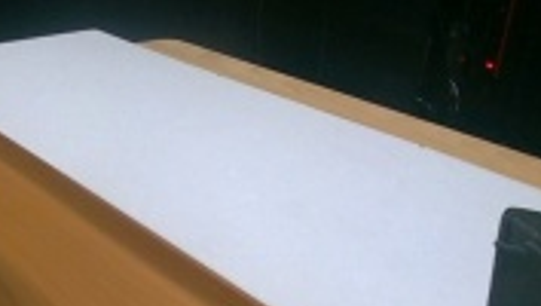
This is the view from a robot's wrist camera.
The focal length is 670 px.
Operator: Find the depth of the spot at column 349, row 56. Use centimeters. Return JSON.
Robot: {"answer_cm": 169.2}
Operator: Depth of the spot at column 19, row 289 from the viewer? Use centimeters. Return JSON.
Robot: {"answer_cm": 26.6}
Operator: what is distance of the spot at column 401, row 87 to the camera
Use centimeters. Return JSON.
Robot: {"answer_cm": 170.4}
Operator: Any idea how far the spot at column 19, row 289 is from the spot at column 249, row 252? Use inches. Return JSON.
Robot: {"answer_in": 4.3}
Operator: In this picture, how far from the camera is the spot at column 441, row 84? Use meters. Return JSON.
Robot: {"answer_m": 1.927}
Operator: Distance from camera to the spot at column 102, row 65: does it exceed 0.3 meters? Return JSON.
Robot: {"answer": true}
